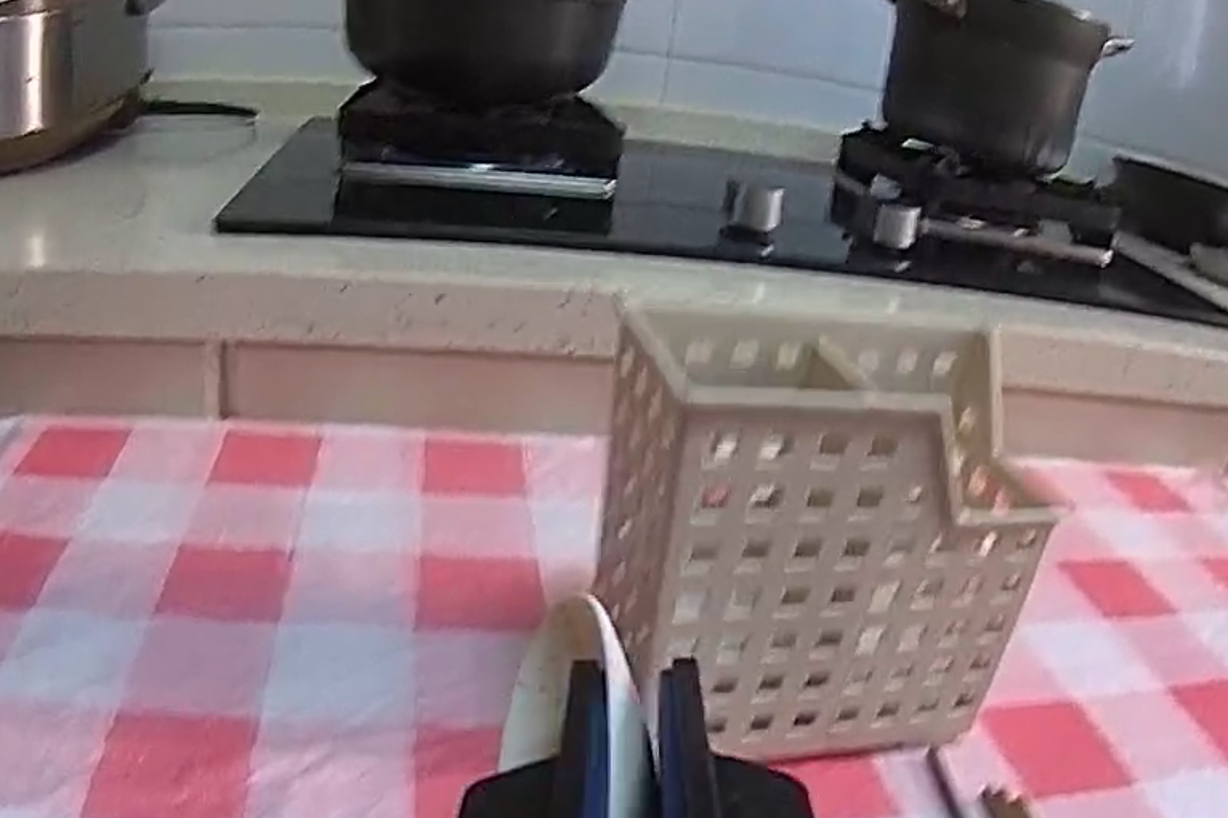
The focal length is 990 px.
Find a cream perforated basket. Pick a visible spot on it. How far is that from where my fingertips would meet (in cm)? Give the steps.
Where the fingertips would meet: pixel (635, 710), depth ≈ 13.1 cm
Cream perforated basket: pixel (821, 528), depth ≈ 29.7 cm
Forward = object depth - fingertip depth = 29.7 - 13.1 = 16.6 cm
Right of the fingertips ≈ 5.6 cm
Down from the fingertips ≈ -1.2 cm
Distance = sqrt(forward^2 + right^2 + down^2) = sqrt(16.6^2 + 5.6^2 + (-1.2)^2) = 17.6 cm
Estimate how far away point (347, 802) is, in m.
0.30
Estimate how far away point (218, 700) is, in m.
0.33
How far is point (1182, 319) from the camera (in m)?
0.70
